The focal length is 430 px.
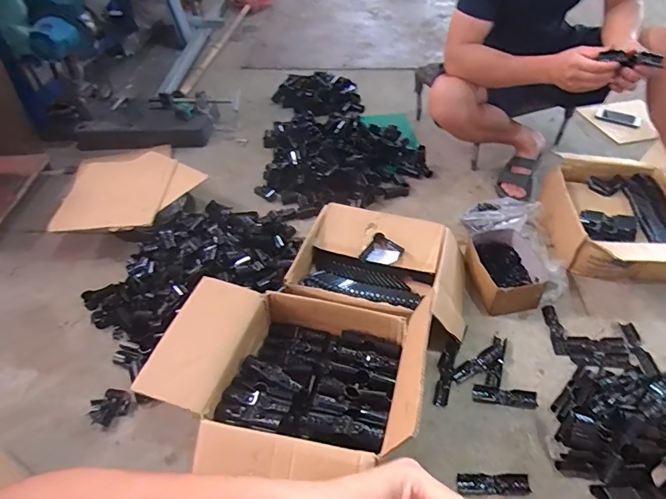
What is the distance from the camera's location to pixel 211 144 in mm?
1596

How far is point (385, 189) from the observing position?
132.8 centimetres

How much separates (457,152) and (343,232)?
2.163 feet

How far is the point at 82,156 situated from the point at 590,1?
172.6 centimetres

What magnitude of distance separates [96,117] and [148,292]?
96.5cm

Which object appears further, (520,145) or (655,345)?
(520,145)

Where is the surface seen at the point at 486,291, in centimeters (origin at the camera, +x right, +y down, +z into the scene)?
(38.4, 10.6, 104.7)

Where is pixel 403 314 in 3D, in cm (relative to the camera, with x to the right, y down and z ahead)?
(14.6, 13.3, 87.4)

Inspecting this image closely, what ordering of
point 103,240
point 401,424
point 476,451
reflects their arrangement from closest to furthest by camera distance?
point 401,424 < point 476,451 < point 103,240

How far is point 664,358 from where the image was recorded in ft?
2.929

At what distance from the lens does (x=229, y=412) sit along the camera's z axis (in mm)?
804

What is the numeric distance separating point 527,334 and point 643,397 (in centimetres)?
24.6

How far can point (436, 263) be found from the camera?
99.4 cm

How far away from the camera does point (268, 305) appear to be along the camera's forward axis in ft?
3.055

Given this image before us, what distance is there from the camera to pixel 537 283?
3.120ft

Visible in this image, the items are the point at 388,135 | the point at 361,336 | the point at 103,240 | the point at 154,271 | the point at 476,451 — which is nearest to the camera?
the point at 476,451

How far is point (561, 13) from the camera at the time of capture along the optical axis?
1.172m

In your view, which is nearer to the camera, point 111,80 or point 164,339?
point 164,339

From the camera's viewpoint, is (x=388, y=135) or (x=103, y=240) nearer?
(x=103, y=240)

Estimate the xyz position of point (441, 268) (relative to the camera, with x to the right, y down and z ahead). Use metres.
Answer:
(0.248, 0.042, 0.956)

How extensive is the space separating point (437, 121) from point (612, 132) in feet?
2.765

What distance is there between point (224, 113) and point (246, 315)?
1.007 meters

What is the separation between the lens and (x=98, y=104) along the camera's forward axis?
159.9 cm
